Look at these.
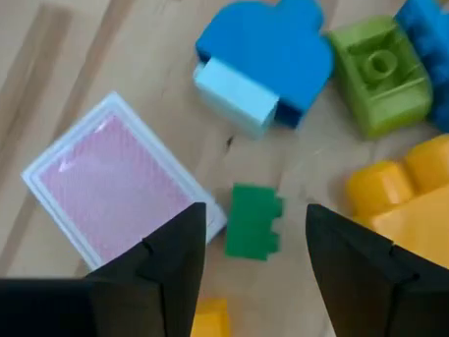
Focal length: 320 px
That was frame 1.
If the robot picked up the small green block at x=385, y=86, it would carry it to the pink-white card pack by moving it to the left in the frame.
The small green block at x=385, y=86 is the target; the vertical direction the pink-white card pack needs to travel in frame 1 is up.
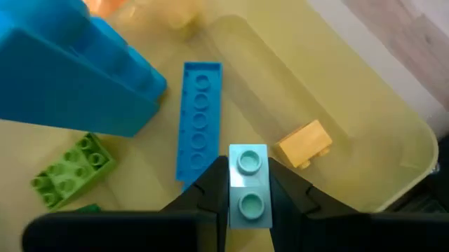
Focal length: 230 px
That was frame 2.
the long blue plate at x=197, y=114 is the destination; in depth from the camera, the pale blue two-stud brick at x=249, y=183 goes farther
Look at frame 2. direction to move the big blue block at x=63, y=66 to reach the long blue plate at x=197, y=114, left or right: right
